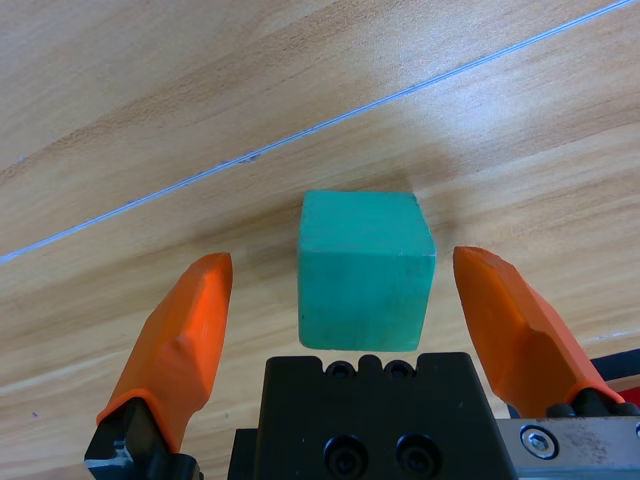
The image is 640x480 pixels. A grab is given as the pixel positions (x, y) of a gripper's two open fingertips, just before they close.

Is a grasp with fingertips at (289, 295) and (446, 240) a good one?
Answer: Yes

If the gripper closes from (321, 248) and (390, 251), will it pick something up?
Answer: No

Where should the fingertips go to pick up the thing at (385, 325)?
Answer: [[272, 248], [439, 252]]

